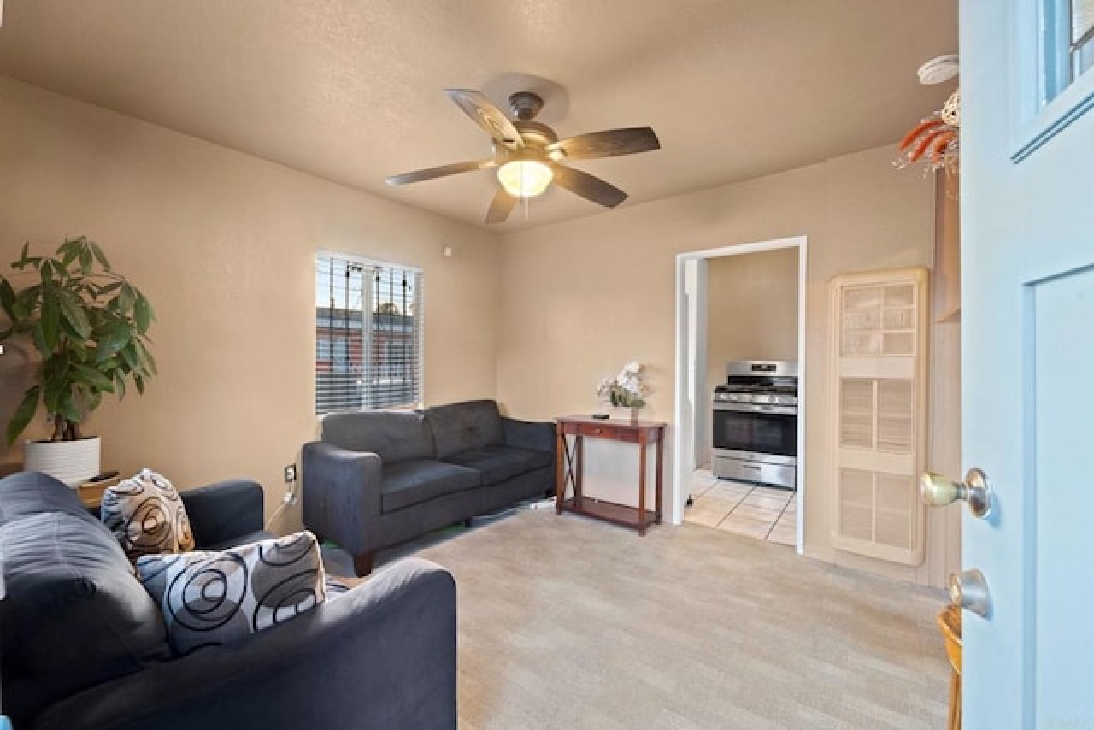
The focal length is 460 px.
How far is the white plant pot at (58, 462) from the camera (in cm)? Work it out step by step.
Edge pixels: (24, 466), (101, 460)
Real size ≈ 34.1 cm
Size in pixels = √((101 − 24)² + (466 − 460)²) = 77 px
Depth = focal length × real size / size in pixels = 460 × 34.1 / 77 = 203.7 cm
